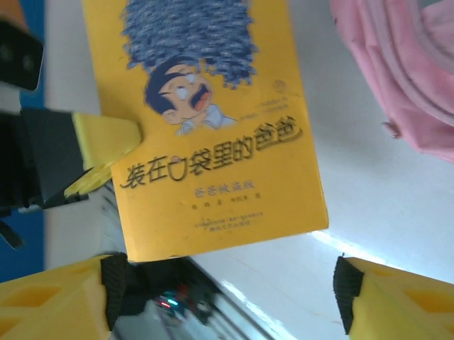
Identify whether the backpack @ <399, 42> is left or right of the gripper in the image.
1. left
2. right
2
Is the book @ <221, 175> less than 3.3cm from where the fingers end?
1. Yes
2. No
2
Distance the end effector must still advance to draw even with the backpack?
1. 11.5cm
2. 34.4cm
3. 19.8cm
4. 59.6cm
1
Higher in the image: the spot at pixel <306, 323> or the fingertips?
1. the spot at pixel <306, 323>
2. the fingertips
2
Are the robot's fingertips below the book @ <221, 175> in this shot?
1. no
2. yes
2
